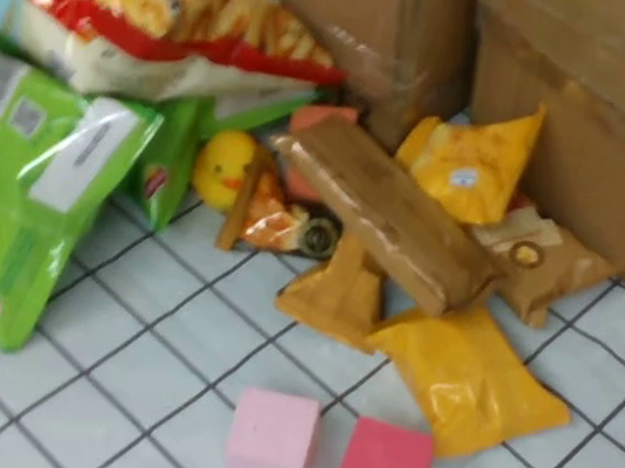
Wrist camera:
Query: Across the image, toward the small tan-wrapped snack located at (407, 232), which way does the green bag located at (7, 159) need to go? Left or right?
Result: Right.
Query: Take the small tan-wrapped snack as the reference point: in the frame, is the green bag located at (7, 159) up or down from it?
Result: Up.
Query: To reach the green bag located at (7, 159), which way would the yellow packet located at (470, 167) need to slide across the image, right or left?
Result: Left.
